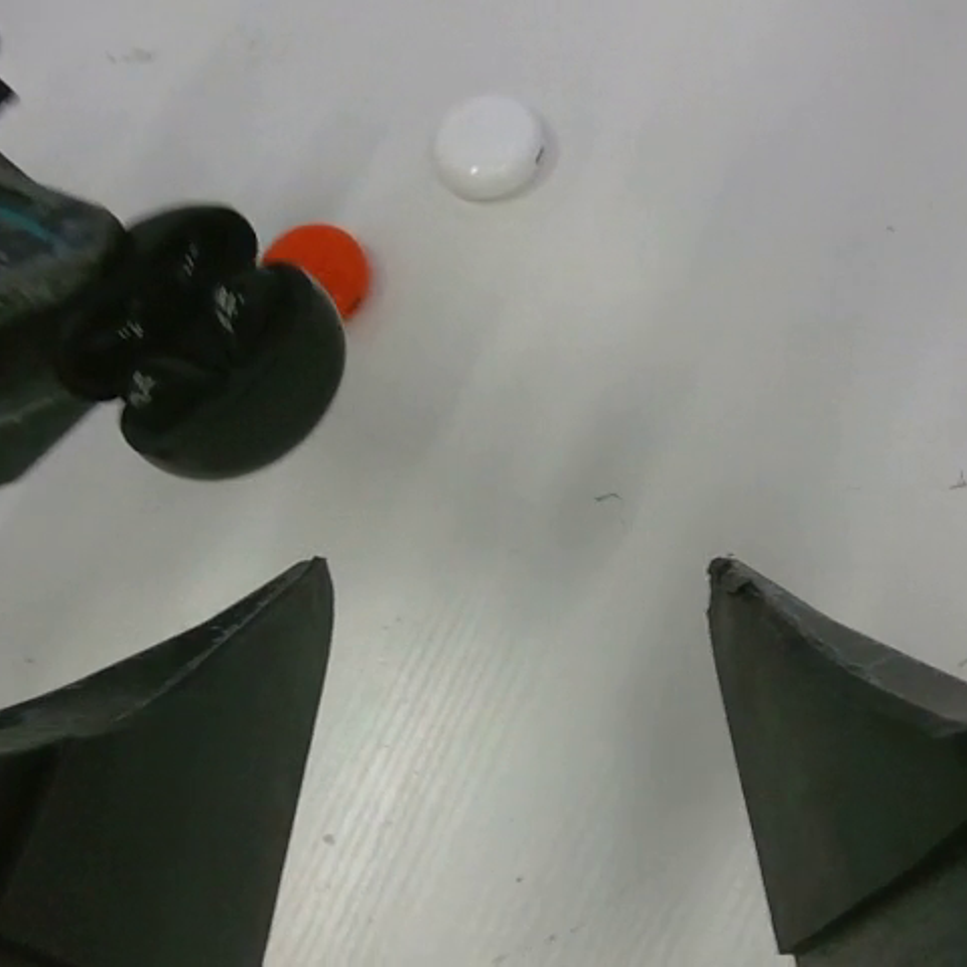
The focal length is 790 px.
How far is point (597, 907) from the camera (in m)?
0.255
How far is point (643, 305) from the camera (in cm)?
31.8
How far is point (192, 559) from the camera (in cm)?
31.9
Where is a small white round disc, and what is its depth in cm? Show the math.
Pixel: (490, 150)
Opposite edges: (434, 149), (548, 149)
Size in pixels = 548 - 434 = 114 px
Actual size ≈ 5.0 cm
Depth = focal length × actual size / size in pixels = 790 × 5.0 / 114 = 34.6 cm
